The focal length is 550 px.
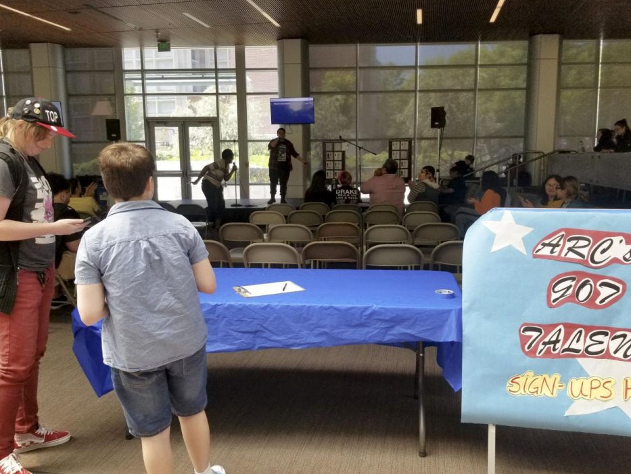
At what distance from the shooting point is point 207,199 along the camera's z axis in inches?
393

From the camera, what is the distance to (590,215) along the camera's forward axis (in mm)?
2156

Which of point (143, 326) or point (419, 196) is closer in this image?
point (143, 326)

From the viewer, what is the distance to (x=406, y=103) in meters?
15.2

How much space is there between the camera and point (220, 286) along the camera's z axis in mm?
2877

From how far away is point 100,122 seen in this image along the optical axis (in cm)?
1550

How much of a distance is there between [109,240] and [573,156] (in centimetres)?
1069

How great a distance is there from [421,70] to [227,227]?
10810mm

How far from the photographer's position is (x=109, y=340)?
71.4 inches

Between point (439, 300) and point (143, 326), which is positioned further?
point (439, 300)

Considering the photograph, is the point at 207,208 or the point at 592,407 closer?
the point at 592,407

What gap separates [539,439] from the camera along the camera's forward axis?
2744 millimetres

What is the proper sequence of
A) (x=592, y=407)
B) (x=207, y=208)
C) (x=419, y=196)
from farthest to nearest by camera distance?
(x=207, y=208) > (x=419, y=196) > (x=592, y=407)

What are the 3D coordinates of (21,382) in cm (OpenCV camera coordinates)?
(-126, 63, 235)

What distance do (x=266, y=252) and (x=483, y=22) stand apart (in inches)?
395

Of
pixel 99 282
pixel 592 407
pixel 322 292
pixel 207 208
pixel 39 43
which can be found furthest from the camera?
pixel 39 43

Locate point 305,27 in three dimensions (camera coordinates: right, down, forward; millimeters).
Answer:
(-228, -4703, 12309)

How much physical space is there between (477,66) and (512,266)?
45.7 feet

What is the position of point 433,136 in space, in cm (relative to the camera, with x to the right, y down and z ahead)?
(328, -280, 1524)

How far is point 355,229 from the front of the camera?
5879 millimetres

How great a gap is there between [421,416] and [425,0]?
30.9 ft

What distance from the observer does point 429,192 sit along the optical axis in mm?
8535

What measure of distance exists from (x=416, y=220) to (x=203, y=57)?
10821 mm
